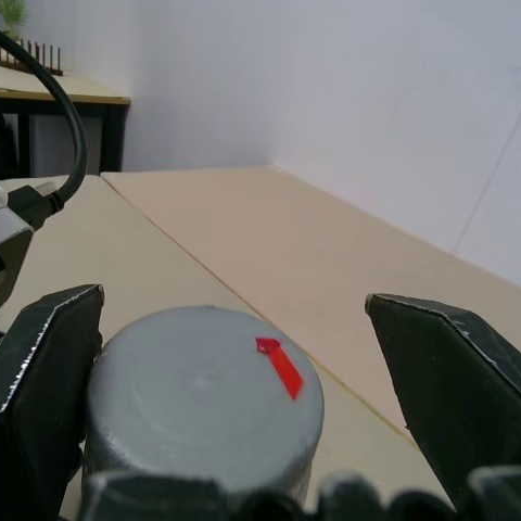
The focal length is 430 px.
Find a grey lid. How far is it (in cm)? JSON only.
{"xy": [188, 402], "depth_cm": 7.3}
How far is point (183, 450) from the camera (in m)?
0.07
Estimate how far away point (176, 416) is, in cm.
7.1
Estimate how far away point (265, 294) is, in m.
0.45
